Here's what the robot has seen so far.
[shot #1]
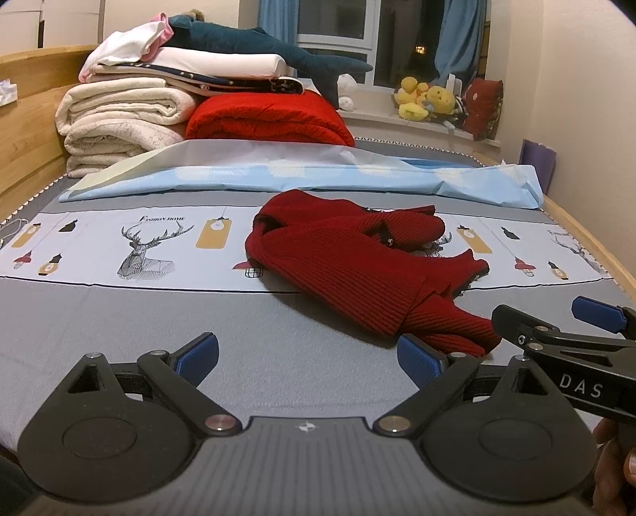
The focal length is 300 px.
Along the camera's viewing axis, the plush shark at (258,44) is 869 millimeters out.
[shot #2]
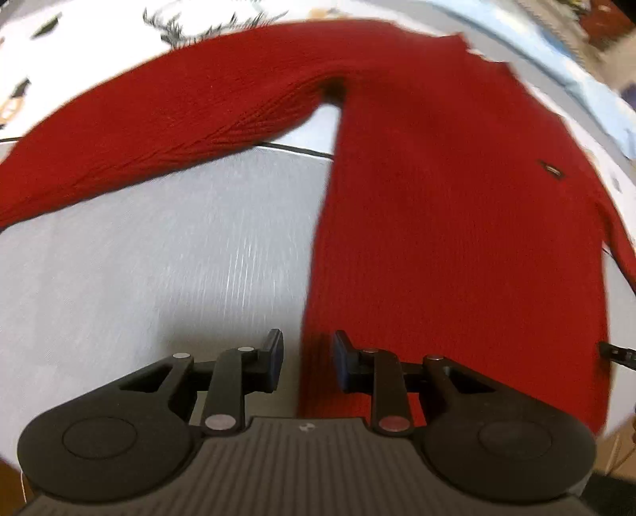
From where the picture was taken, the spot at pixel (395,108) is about 227 millimeters away.
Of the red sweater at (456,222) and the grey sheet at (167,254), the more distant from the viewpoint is the red sweater.
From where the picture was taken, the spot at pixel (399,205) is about 210 millimeters away.
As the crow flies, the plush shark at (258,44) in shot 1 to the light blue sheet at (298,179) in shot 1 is 595 millimeters.
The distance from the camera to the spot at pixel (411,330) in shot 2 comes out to 183 millimeters.
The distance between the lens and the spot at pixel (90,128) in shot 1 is 765 millimeters.
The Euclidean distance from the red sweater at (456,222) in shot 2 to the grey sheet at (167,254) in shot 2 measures 213 millimeters.
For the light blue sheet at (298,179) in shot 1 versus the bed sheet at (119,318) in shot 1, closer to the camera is the bed sheet.
